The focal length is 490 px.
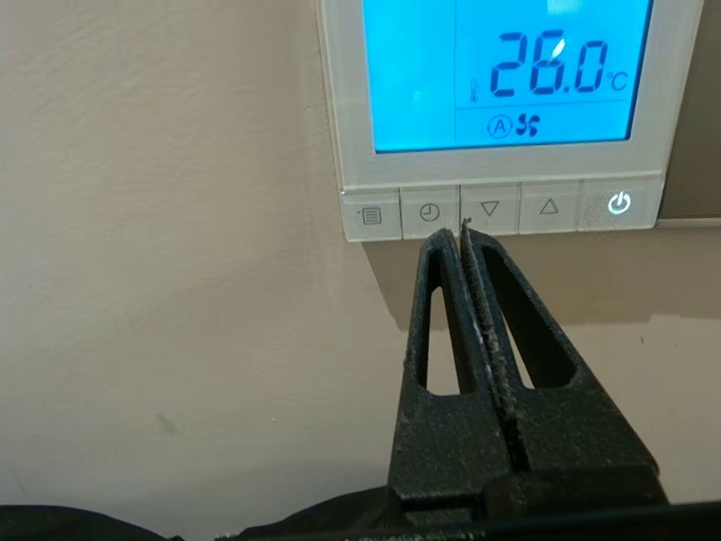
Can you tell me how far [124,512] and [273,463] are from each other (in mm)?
81

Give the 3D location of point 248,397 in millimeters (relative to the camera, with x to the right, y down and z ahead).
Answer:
(-42, 48, 186)

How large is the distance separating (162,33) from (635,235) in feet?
0.466

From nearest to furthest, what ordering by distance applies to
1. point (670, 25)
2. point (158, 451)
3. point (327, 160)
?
point (670, 25)
point (327, 160)
point (158, 451)

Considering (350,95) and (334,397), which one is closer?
(350,95)

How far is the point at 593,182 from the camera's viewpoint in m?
0.117

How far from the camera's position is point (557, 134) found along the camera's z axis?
113 mm

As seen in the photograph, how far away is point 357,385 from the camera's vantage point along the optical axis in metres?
0.179

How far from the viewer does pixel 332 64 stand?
110mm

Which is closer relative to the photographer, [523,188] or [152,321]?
[523,188]

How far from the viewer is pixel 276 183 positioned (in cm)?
14.2

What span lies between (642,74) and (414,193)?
0.192 ft

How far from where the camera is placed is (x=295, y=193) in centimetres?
14.3

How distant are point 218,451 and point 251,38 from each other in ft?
0.514

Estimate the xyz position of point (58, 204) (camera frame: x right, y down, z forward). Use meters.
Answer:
(-0.090, -0.020, 0.151)

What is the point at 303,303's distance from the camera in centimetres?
16.3

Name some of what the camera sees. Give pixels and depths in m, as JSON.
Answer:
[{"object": "panel", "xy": [508, 170], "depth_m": 0.118}]

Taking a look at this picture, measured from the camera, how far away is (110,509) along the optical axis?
0.742 ft
